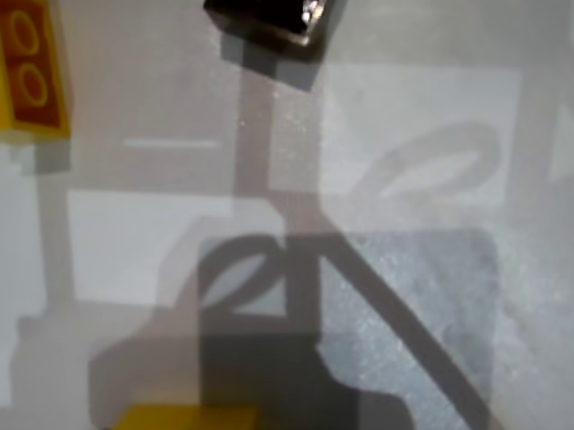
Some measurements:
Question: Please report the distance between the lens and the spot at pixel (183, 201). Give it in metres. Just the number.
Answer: 0.092

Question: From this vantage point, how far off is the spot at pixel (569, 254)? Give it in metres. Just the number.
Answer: 0.084

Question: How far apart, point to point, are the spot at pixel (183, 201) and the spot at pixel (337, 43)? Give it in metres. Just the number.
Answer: 0.042

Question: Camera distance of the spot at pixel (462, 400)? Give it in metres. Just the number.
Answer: 0.090

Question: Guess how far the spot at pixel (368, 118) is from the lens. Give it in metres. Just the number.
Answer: 0.085

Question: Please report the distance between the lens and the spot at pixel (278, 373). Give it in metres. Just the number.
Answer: 0.094

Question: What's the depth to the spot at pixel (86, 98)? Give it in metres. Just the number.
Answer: 0.091

